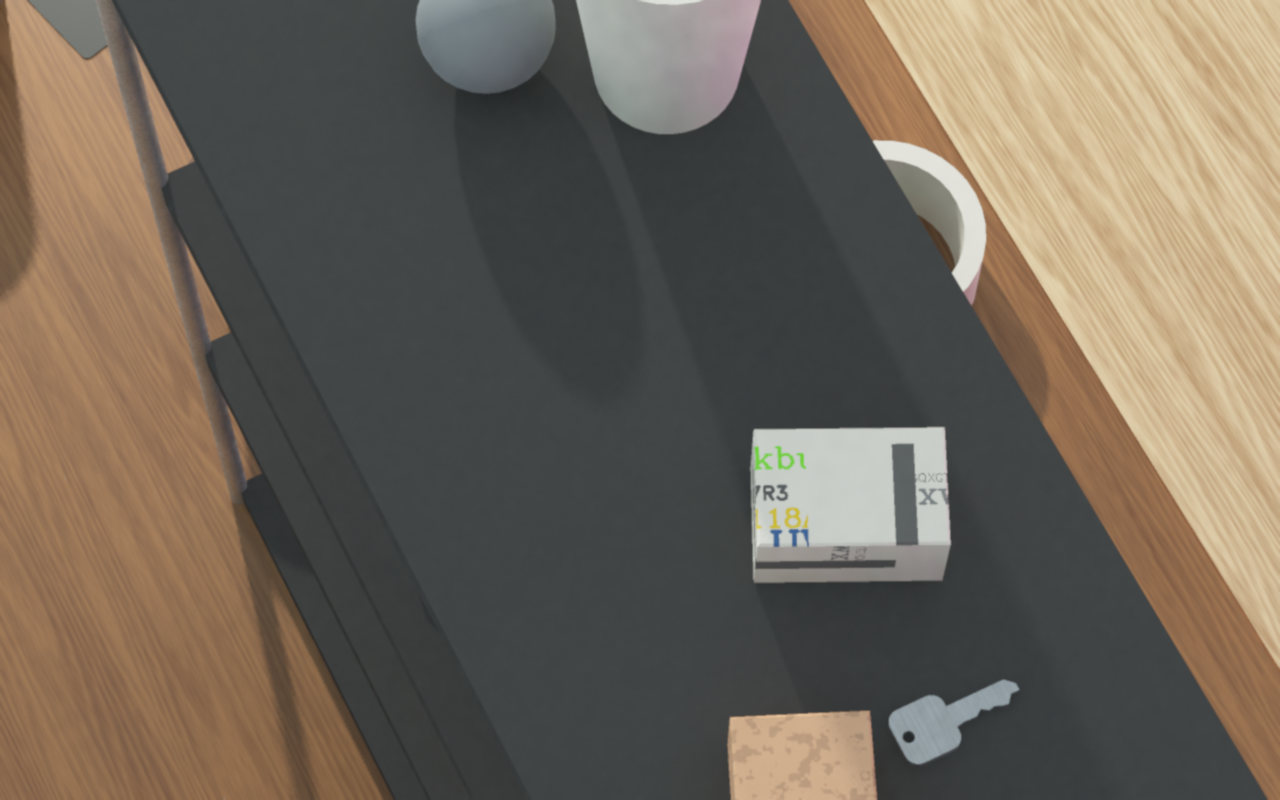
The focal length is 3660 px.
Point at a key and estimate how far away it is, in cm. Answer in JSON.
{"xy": [942, 721], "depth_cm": 116.1}
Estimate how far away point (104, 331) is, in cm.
175.9
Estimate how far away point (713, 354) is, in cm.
121.3
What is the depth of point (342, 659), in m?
1.68
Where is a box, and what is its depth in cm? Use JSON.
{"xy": [849, 505], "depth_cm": 115.6}
